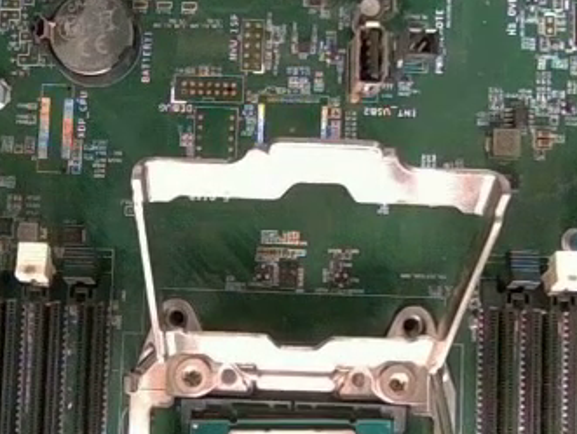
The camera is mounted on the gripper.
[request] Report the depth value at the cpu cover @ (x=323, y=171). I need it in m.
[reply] The depth is 0.166 m.
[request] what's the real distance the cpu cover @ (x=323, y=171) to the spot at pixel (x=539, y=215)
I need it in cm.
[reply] 5.3 cm or so.
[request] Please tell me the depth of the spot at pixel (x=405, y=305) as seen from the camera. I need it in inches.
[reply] It's about 6.5 in away.
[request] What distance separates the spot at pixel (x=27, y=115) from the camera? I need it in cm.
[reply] I'd say 16.4 cm.
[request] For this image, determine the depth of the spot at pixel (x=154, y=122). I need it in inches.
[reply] About 6.5 in from the camera.
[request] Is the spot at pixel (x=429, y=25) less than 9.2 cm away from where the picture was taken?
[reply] No
